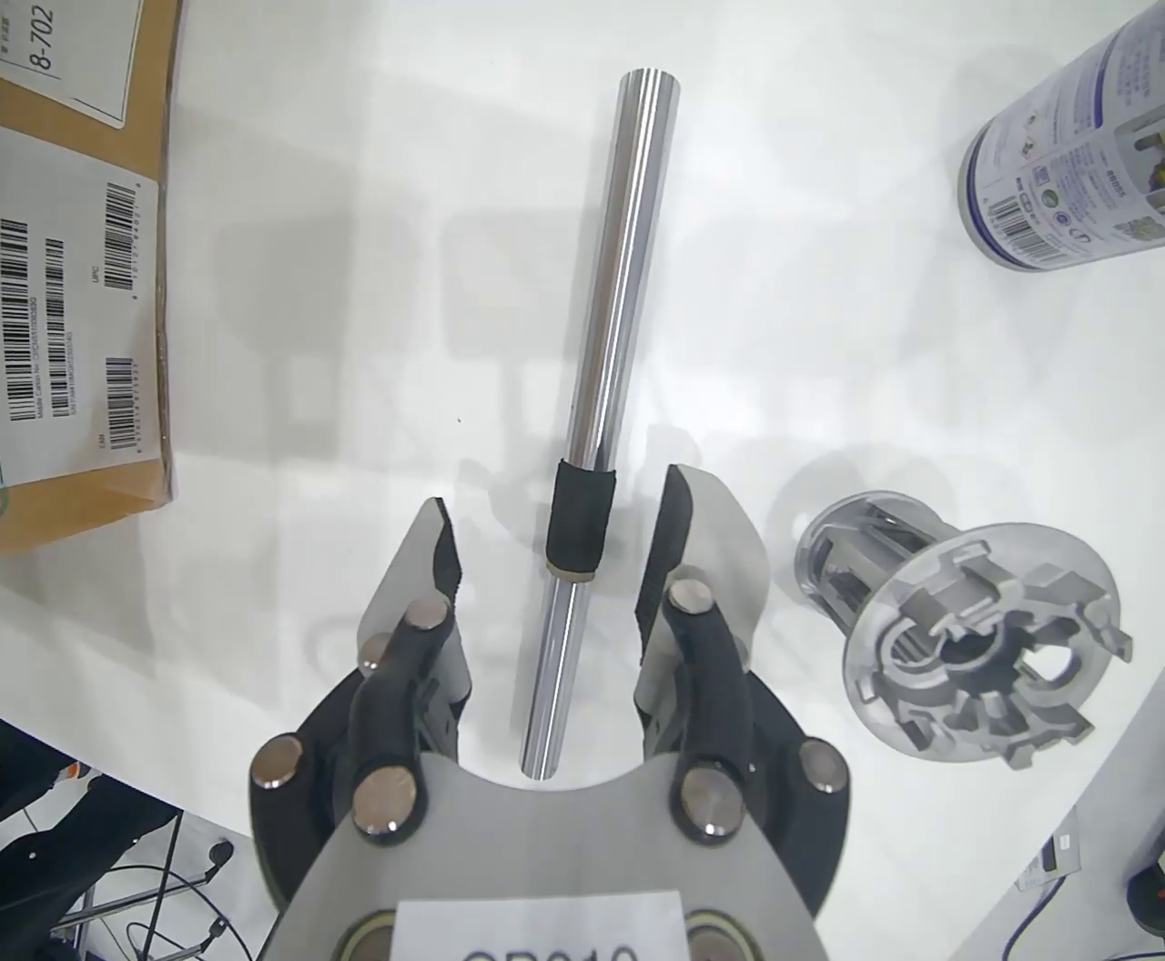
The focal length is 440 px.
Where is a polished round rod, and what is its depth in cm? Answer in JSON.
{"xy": [618, 271], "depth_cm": 12.1}
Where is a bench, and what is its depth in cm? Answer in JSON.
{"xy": [820, 362], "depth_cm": 12.8}
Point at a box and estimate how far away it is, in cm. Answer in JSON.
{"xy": [84, 271], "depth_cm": 12.9}
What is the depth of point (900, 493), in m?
0.133
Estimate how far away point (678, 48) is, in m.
0.112
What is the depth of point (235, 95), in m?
0.135
